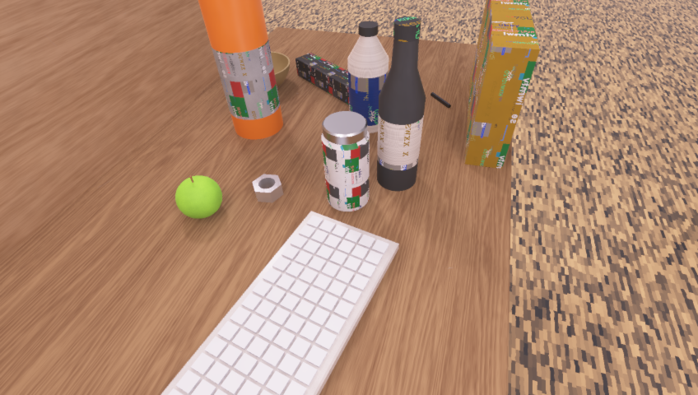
[request] Distance of the keyboard at (291, 315) from the lens? No need to be exact.
[reply] The keyboard at (291, 315) sits about 40 centimeters away.
[request] Distance of point (386, 63) from the lens? No need to be exact.
[reply] Point (386, 63) sits about 60 centimeters away.
[request] Distance of the box at (324, 76) from the lens? No need to be exact.
[reply] The box at (324, 76) sits about 76 centimeters away.
[request] Distance of the bottle at (401, 110) from the lens? No need to be exact.
[reply] The bottle at (401, 110) sits about 47 centimeters away.
